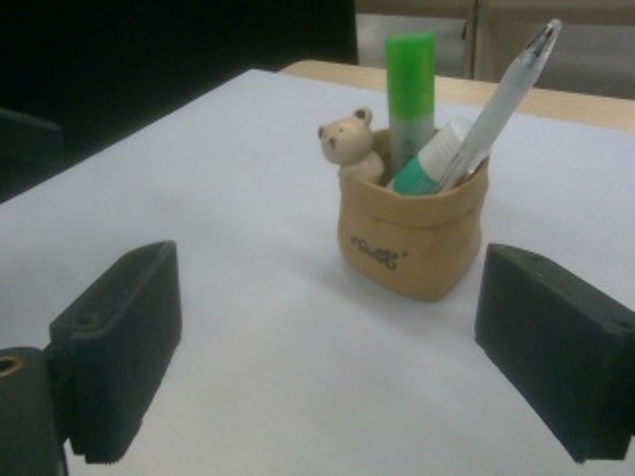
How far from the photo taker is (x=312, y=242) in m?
0.313

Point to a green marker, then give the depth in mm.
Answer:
(409, 84), 225 mm

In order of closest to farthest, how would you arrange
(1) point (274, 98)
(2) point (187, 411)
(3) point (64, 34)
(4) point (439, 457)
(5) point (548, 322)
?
(5) point (548, 322)
(4) point (439, 457)
(2) point (187, 411)
(1) point (274, 98)
(3) point (64, 34)

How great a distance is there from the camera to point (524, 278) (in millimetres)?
86

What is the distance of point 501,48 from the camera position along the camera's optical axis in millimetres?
1741

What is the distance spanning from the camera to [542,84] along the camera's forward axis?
182.2 cm

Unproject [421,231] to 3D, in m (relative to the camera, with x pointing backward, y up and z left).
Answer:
(-0.221, 0.004, -0.052)

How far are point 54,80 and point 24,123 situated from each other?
73.0 cm

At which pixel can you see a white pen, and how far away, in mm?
(505, 98), 179 mm

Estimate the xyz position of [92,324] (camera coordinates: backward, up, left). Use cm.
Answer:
(-6.3, -1.3, 3.4)

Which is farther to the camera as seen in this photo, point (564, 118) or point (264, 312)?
point (564, 118)

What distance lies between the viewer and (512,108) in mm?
182

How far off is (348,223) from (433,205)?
58 mm

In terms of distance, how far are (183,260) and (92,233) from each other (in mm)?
112

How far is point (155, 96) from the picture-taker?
0.999 meters

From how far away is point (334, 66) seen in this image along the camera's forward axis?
631 millimetres

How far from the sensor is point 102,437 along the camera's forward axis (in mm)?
66

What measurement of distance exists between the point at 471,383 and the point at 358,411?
0.186 ft

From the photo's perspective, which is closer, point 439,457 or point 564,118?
point 439,457
